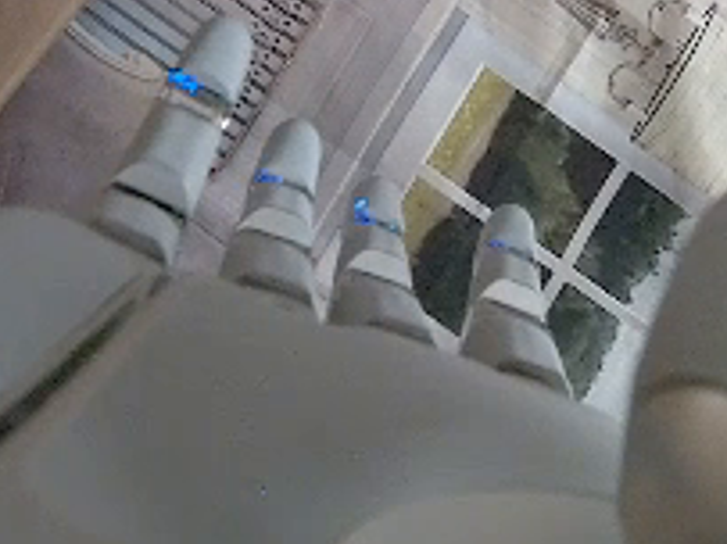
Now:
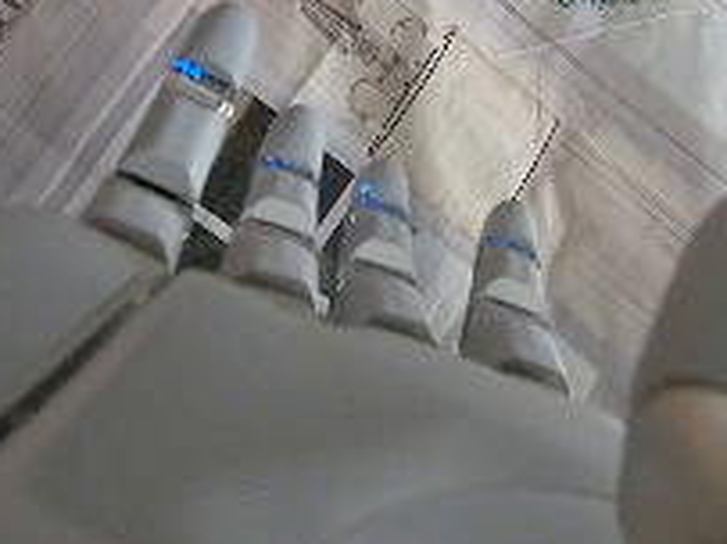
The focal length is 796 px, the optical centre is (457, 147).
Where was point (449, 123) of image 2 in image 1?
[715, 102]
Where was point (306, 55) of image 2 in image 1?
[564, 45]
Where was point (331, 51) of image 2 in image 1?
[588, 39]
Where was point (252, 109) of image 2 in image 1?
[516, 102]
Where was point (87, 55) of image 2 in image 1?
[366, 62]
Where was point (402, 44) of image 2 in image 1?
[662, 26]
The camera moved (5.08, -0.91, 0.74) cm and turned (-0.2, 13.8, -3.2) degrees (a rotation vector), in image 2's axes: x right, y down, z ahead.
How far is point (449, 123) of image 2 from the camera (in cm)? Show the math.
Match in image 1: (715, 102)
Lens distortion: small
With the camera's turn undone = (715, 102) rotated by (0.2, -13.8, 3.2) degrees = (517, 110)
Parallax in x = 517 - 449 = 68 px
Pixels from centre = 517 - 457 = 60 px
Depth = (focal length × move right - pixels from centre × move ahead) / parallax = (796 × 5.08 - 60 × 0.74) / 68 = (4043.68 - 44.4) / 68 = 3999.28 / 68 = 58.8 cm
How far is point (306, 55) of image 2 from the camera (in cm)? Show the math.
Match in image 1: (564, 45)
Lens distortion: small, but non-square pixels can throw off triangulation
Depth by eye ≈ 58.4 cm
